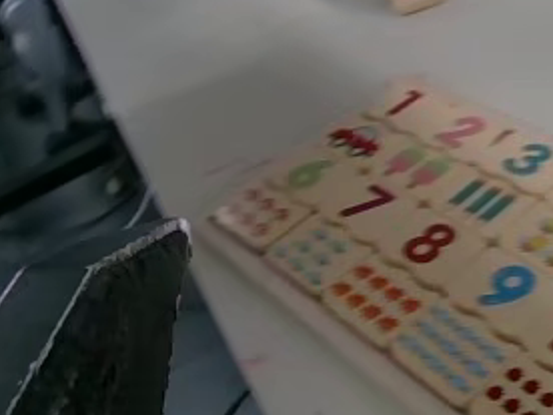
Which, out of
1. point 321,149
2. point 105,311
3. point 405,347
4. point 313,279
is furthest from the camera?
point 321,149

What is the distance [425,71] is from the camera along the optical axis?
0.380 meters

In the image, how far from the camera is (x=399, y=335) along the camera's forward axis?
256 millimetres

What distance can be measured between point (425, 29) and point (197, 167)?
143 mm

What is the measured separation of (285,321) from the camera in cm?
28.2

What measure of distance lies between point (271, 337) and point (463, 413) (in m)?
0.078

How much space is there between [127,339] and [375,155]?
25.9cm

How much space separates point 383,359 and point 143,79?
0.854 feet

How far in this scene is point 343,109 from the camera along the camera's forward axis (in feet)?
1.226

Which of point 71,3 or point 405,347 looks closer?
point 405,347

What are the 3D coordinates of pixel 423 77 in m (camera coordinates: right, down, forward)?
(0.072, -0.064, 0.375)

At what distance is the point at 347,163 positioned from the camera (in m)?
0.335

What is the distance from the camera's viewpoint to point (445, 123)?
1.094 feet

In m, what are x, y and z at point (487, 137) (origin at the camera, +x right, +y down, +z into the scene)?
(0.088, -0.029, 0.317)

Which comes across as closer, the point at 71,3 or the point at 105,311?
the point at 105,311

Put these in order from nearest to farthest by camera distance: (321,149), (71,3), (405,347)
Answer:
1. (405,347)
2. (321,149)
3. (71,3)

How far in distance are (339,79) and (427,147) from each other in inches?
3.36

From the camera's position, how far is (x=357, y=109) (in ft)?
1.215

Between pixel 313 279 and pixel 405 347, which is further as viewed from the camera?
pixel 313 279

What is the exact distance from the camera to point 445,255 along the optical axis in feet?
0.907

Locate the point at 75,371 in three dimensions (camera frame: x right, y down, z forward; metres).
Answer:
(-0.017, 0.014, 0.071)

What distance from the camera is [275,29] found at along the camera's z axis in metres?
0.454

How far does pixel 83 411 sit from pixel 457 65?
0.332 meters
